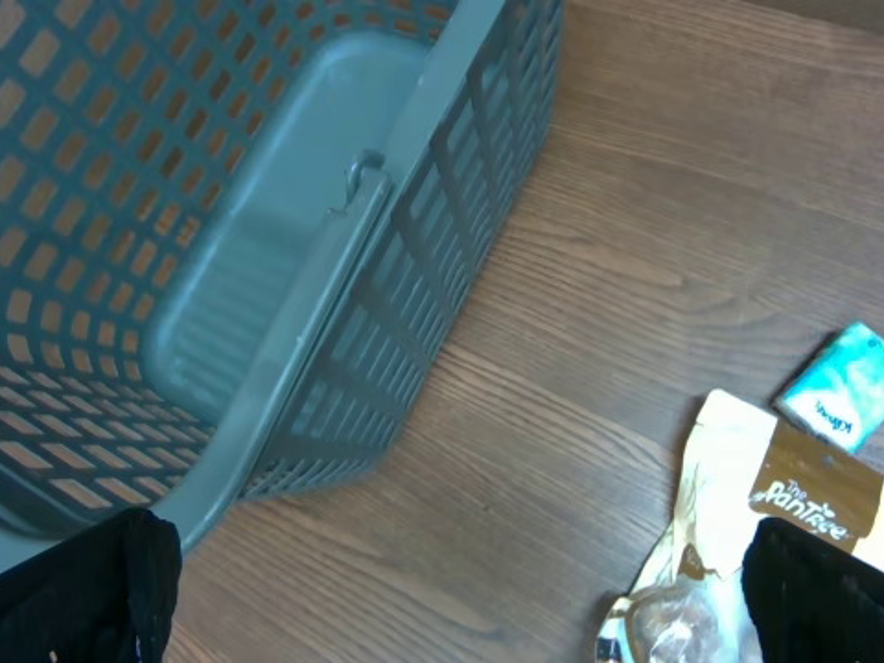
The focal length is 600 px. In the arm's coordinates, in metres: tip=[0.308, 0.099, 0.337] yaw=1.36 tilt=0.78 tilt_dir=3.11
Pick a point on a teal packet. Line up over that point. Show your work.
Teal packet: pixel (860, 378)
Where the gripper would land: (534, 528)
Gap right in the picture ~ 0.210 m
Gap up in the picture ~ 0.093 m
Picture right, in the arm's axes = (cos(yaw), sin(yaw)) = (cos(1.36), sin(1.36)) = (0.209, 0.978)
Picture up, in the arm's axes = (-sin(yaw), cos(yaw)) = (-0.978, 0.209)
Move = gap right * picture right + gap up * picture up = 0.210 * (0.209, 0.978) + 0.093 * (-0.978, 0.209) = (-0.047, 0.225) m
Goal = tip + move = (0.308, 0.099) + (-0.047, 0.225) = (0.261, 0.324) m
Length of the move = sqrt((-0.047)**2 + 0.225**2) = 0.230 m
Lined up to begin with (within 0.02 m)? 0.230 >= 0.02, so no
